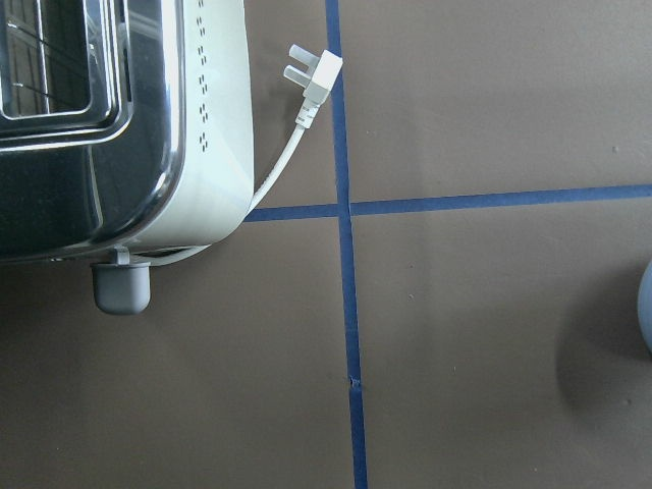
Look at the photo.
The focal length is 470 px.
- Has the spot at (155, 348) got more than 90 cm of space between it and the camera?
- No
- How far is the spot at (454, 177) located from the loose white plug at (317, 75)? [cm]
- 12.8 cm
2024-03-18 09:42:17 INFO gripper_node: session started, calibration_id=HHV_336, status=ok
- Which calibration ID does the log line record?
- The log line records the calibration ID HHV_336.
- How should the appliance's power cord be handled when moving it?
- Hold the plug, don't yank the cord.
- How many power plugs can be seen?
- There is one power plug.
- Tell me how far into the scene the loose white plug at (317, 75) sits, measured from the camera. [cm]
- 33.2 cm
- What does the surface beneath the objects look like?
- It is a flat, plain brownish surface marked with crossing blue lines.
